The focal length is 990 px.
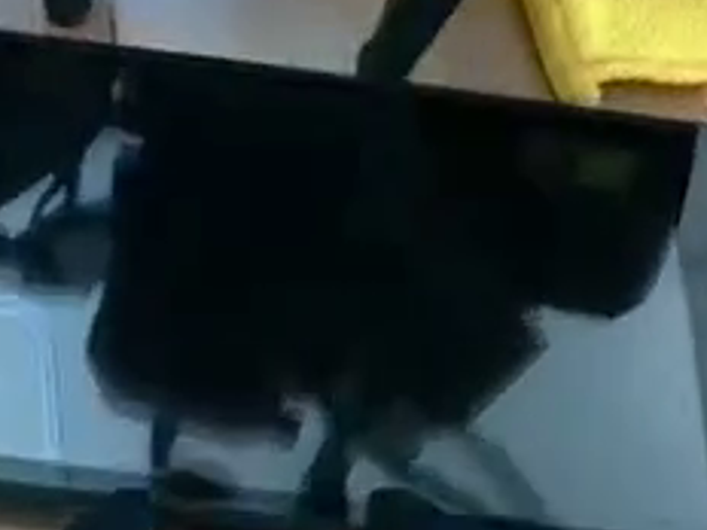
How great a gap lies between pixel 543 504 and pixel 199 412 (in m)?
0.043

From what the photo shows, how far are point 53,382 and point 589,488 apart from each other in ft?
0.219

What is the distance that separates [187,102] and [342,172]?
2.5 centimetres

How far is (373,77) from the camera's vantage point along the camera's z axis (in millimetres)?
156

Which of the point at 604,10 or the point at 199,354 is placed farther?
the point at 604,10

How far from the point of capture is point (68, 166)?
0.442 ft

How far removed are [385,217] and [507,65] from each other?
1.90 inches

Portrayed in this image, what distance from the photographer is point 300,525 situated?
0.376ft

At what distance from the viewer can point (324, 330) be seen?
12.9 centimetres

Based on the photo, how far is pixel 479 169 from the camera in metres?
0.149

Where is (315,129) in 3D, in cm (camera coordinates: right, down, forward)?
(-0.6, -1.9, 14.7)

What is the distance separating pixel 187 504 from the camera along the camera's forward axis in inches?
4.40

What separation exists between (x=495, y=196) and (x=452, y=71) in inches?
1.33

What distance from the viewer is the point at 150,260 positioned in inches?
5.08

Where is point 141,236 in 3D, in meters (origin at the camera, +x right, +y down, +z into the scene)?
(-0.029, -0.004, 0.131)

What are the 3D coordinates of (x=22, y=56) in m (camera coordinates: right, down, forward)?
(-0.049, -0.031, 0.144)

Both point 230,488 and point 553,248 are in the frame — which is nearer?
point 230,488

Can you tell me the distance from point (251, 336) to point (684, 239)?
0.213ft

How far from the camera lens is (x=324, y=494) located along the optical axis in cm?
11.7

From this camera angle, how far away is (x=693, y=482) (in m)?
0.129
